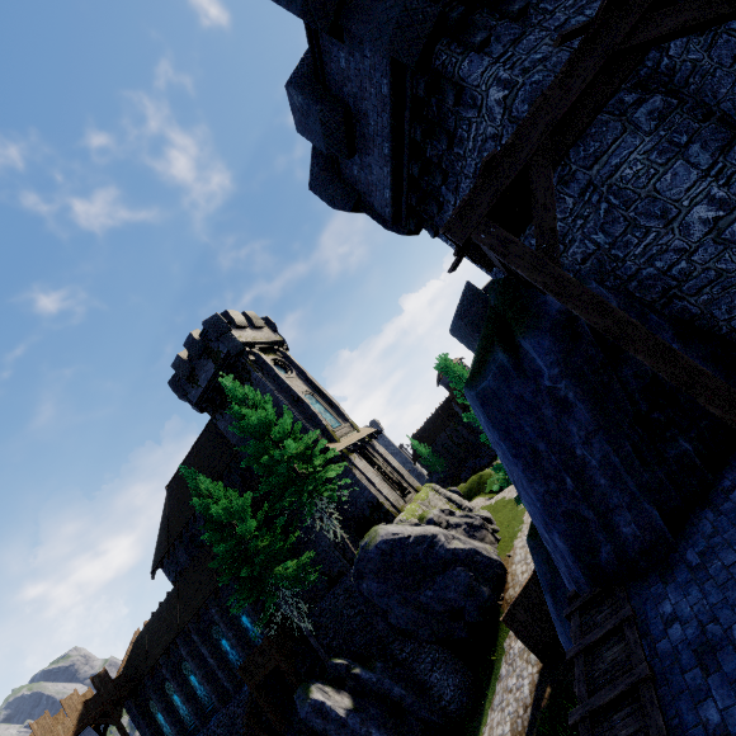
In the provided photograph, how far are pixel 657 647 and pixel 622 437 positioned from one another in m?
2.59

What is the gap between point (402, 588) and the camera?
2083 centimetres

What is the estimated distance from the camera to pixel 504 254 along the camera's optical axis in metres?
5.31

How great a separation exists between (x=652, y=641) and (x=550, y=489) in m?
2.31

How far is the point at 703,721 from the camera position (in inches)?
147

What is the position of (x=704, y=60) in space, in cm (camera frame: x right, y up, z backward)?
(441, 405, -534)

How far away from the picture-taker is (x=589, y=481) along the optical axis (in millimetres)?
6252

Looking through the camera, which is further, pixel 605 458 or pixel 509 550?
pixel 509 550

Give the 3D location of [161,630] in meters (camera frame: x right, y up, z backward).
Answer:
(-16.54, -20.87, -32.63)

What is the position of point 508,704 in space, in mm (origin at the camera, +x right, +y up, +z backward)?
(5402, -13072, -16453)

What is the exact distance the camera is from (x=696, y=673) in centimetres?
414

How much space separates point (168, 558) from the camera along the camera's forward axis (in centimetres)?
3454

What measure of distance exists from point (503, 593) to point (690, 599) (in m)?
18.5

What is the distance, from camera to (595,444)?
6168 mm

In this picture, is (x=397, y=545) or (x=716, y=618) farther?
(x=397, y=545)

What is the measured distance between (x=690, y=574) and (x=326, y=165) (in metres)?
12.1

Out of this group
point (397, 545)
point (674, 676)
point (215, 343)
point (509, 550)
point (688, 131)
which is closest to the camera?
point (674, 676)

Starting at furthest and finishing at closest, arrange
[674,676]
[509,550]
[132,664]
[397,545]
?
[132,664]
[509,550]
[397,545]
[674,676]

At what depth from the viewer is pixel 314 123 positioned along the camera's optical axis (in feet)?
31.8

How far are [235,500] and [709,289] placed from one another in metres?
23.1

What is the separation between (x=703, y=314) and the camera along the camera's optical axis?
23.2 feet

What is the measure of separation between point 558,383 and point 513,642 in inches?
673

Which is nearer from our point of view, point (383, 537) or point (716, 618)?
point (716, 618)
